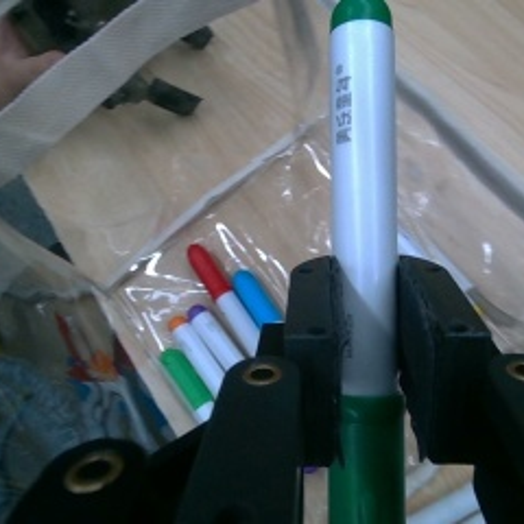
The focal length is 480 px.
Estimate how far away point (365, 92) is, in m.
0.128
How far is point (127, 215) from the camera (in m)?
0.365
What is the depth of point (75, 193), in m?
0.375
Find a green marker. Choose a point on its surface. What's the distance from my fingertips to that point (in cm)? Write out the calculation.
Where the fingertips would meet: at (362, 289), depth ≈ 11.2 cm
Green marker: at (365, 479), depth ≈ 9.5 cm
Ahead = object depth − fingertip depth = 9.5 − 11.2 = -1.7 cm
Right of the fingertips ≈ -0.1 cm
Down from the fingertips ≈ 3.7 cm
Straight-line distance = √(ahead² + right² + down²) = √((-1.7)² + (-0.1)² + 3.7²) = 4.1 cm
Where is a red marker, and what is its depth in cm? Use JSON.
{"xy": [204, 267], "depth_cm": 33.6}
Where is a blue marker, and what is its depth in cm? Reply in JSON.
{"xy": [256, 302], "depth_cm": 32.3}
